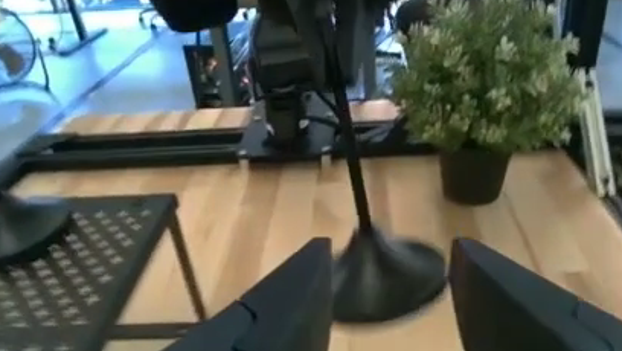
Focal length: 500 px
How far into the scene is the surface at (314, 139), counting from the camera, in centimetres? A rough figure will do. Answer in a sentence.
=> The camera is separated from the surface at (314, 139) by 69 centimetres.
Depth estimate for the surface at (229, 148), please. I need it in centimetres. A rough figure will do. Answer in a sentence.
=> The distance between the lens and the surface at (229, 148) is 72 centimetres.
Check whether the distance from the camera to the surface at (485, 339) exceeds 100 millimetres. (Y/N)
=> N
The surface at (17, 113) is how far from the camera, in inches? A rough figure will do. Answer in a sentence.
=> The surface at (17, 113) has a depth from the camera of 130 inches.
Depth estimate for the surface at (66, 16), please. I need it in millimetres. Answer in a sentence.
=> The camera is separated from the surface at (66, 16) by 4534 millimetres.
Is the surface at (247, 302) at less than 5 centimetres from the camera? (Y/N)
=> N
